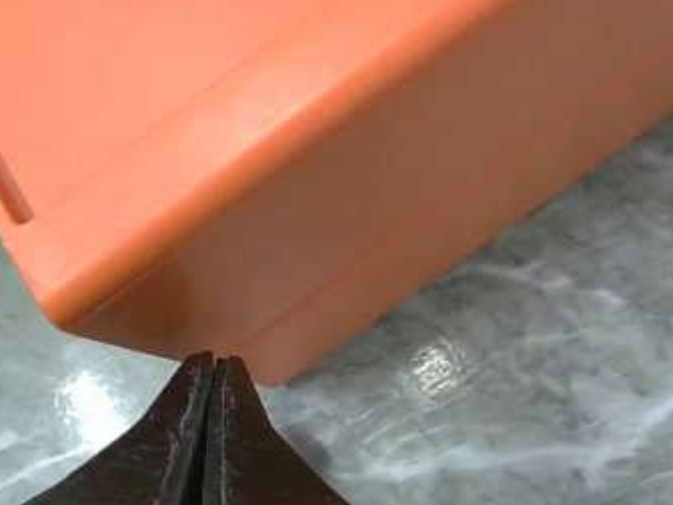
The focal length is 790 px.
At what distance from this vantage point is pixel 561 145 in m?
0.19

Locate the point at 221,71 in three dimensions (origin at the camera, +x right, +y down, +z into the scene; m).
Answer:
(-0.016, -0.025, 0.109)

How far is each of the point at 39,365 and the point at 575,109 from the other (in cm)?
18.9

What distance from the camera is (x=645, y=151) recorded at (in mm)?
248

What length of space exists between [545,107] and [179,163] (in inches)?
3.16

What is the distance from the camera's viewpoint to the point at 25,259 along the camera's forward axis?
0.346 feet

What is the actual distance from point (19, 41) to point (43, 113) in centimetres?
1.3

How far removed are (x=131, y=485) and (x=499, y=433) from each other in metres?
0.17

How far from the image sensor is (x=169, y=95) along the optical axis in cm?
11.0

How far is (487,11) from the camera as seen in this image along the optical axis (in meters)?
0.11

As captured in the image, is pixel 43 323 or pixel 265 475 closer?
pixel 265 475

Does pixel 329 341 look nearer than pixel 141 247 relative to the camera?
No

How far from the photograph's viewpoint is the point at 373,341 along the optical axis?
24.6 centimetres

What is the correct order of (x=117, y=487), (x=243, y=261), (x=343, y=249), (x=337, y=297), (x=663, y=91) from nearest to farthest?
(x=117, y=487) < (x=243, y=261) < (x=343, y=249) < (x=337, y=297) < (x=663, y=91)

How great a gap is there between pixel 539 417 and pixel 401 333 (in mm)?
46

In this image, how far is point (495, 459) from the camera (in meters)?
0.23

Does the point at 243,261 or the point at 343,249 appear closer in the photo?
the point at 243,261

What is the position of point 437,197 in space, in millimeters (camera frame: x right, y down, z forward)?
(20, -11, 163)

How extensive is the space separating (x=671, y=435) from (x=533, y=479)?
3.9cm

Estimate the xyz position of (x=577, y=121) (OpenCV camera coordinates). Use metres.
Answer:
(0.052, -0.029, 0.180)

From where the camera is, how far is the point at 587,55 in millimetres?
145

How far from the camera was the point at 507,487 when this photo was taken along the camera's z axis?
231 mm

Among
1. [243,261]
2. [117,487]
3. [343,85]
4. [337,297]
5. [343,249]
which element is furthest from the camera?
[337,297]
